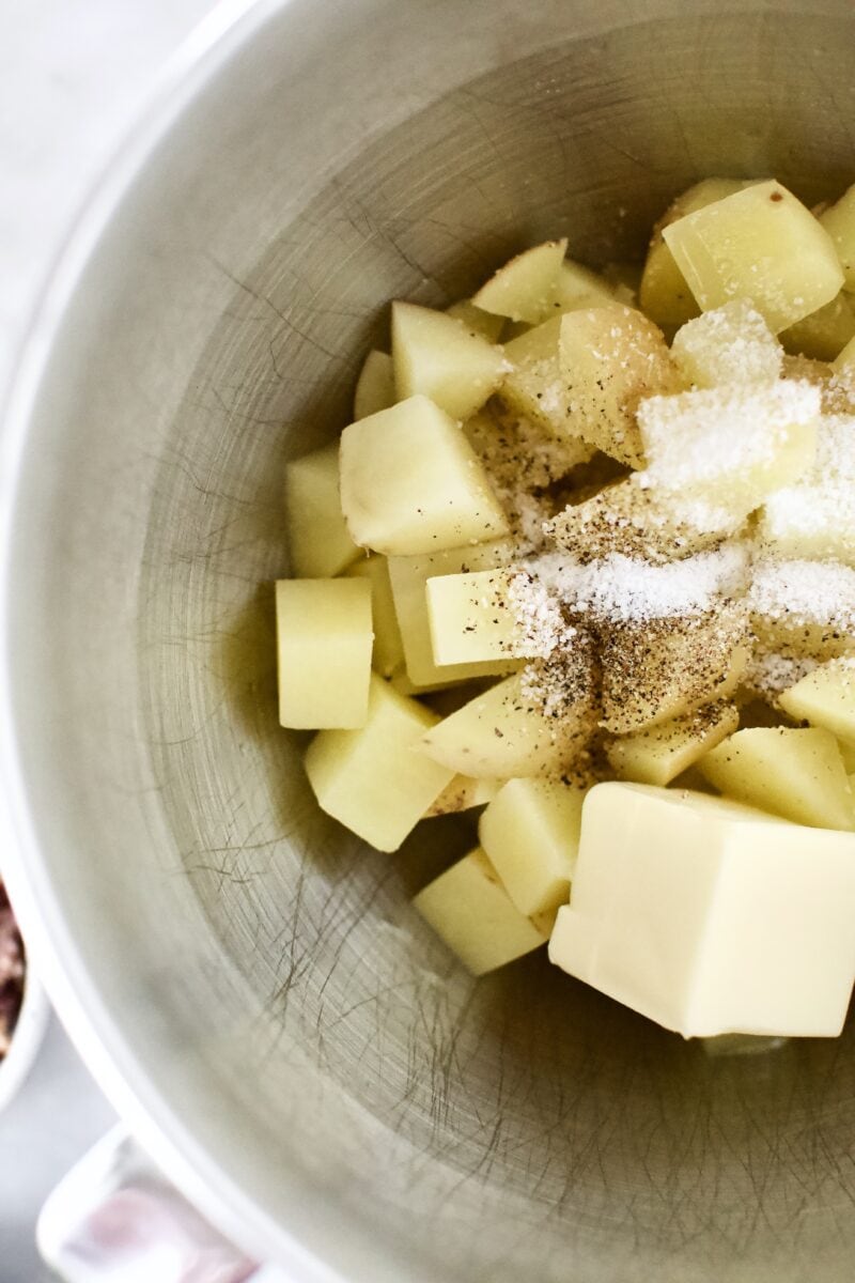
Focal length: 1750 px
Side to side, the width of the potato cube @ (731, 441) is about 2.9 cm.
The diced potato @ (638, 525) is at a depth of 30.0 cm.
